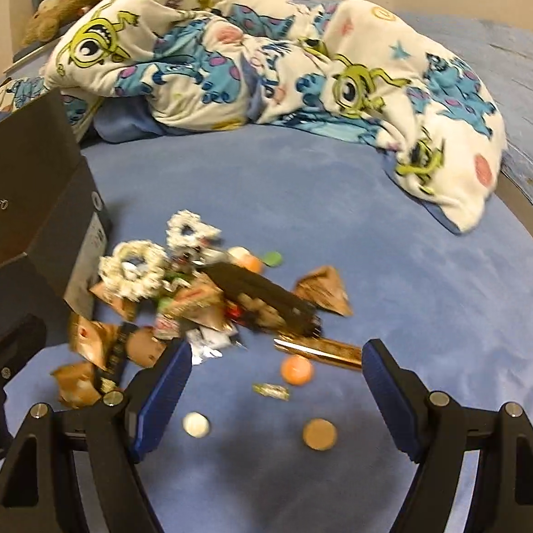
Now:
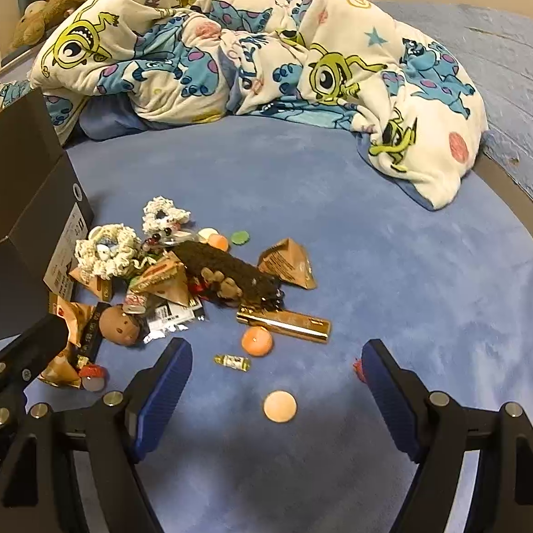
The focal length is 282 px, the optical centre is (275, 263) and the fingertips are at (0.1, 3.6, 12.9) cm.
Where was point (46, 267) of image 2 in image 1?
[66, 284]
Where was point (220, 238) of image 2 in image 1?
[254, 260]
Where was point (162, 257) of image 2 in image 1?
[195, 279]
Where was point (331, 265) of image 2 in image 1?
[366, 291]
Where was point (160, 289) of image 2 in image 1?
[193, 314]
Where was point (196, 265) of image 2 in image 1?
[233, 290]
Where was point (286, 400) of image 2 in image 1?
[326, 428]
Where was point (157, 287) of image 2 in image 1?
[192, 312]
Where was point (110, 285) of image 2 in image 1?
[137, 305]
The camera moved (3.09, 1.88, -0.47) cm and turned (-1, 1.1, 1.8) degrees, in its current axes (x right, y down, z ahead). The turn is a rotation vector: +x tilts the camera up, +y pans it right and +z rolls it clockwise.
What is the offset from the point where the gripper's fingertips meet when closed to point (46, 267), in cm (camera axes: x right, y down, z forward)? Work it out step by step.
In image 1: (66, 284)
Lens distortion: too large to triangulate
Depth ≈ 21.8 cm
Right of the camera ≈ -23.7 cm
Down from the camera ≈ 0.4 cm
Offset = (right, down, depth) - fingertips = (-23.7, 0.4, 21.8) - (0.1, 3.6, 12.9) = (-23.8, -3.2, 8.9) cm
If I closed now, would that point be between the fingertips? no
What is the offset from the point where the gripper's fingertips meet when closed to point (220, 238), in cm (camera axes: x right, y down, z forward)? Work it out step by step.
In image 1: (254, 260)
Lens distortion: small
With the camera's turn undone = (254, 260) rotated by (1, -1.1, -1.8) degrees = (248, 256)
Shift in x = 248 - 220 = 28 px
Pixels from centre = 248 - 275 = -27 px
Depth = (focal length × move right - pixels from centre × move ahead) / shift = (282 × 3.09 - (-27) × (-0.47)) / 28 = (871.38 - 12.69) / 28 = 858.69 / 28 = 30.7 cm
Right of the camera ≈ -6.1 cm
Down from the camera ≈ -2.8 cm
Offset = (right, down, depth) - fingertips = (-6.1, -2.8, 30.7) - (0.1, 3.6, 12.9) = (-6.2, -6.4, 17.8) cm
If I closed now, would that point be between the fingertips? no
